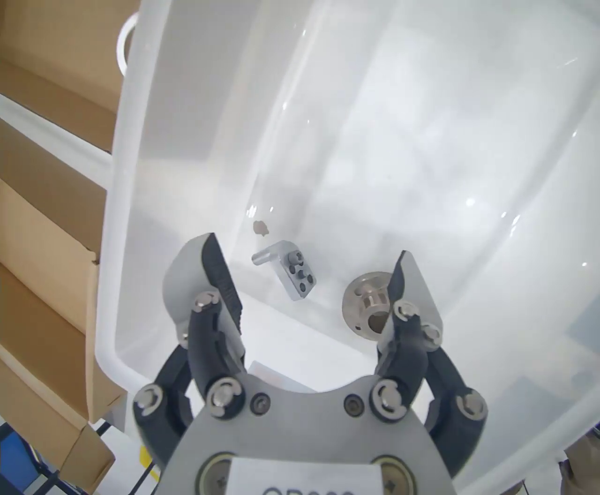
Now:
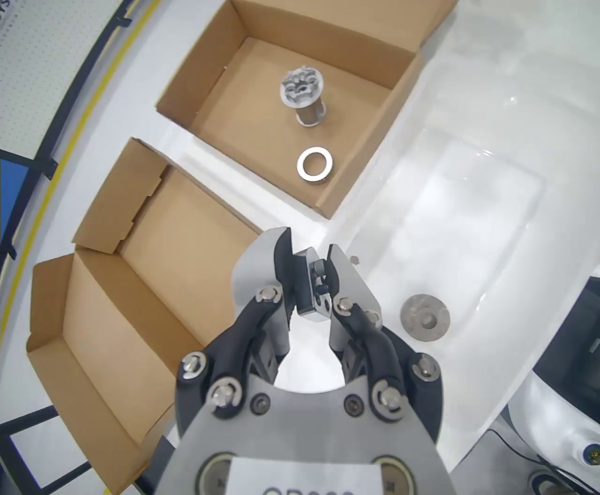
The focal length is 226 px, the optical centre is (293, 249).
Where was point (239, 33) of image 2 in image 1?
out of view
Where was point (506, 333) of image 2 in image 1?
[510, 317]
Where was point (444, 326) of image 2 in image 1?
hidden
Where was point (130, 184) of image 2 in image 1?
out of view
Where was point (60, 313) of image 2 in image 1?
out of view
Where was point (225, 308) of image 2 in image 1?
hidden
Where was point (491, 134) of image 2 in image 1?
out of view
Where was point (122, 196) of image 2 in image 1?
out of view
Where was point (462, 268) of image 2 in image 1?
[446, 221]
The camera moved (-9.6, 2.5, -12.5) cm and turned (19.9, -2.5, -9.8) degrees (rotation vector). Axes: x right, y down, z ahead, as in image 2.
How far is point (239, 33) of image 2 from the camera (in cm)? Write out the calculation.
In image 1: out of view, so can't triangulate
Depth: about 35.4 cm
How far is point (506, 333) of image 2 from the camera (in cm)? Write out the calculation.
In image 1: (510, 317)
Lens distortion: too large to triangulate
Depth: about 23.9 cm
